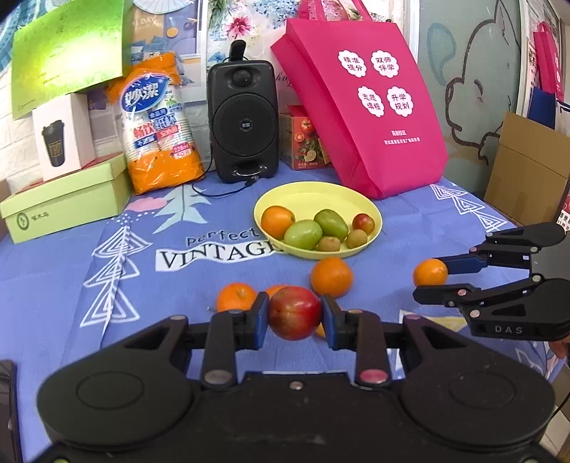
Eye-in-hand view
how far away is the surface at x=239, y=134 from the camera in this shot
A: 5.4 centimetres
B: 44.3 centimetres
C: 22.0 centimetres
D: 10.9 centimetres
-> B
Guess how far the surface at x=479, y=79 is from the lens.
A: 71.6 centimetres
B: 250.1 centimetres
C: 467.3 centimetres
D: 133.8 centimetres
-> A
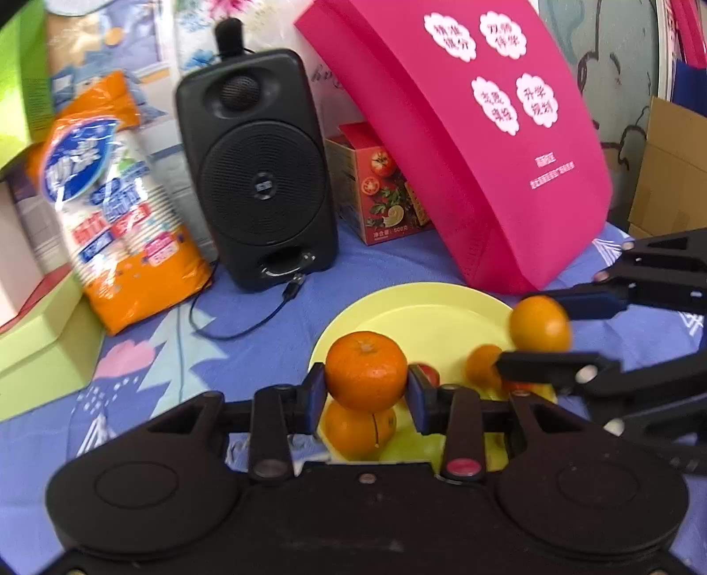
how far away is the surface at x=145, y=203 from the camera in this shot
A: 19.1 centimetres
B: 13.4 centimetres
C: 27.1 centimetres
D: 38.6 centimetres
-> C
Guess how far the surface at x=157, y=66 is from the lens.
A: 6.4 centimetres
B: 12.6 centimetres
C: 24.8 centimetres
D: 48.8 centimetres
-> C
